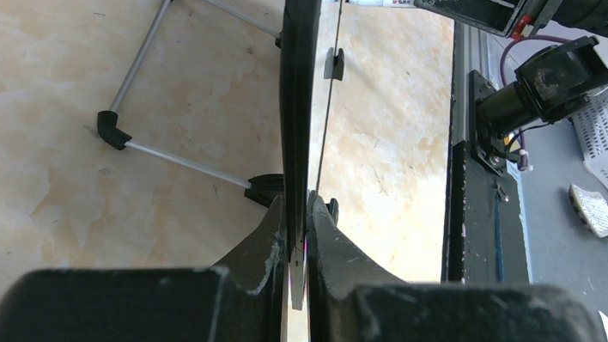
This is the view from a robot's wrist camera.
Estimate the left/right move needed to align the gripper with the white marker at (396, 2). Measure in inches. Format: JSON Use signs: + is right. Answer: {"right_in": 3.4}
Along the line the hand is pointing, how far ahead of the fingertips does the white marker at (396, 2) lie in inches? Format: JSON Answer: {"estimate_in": 9.2}
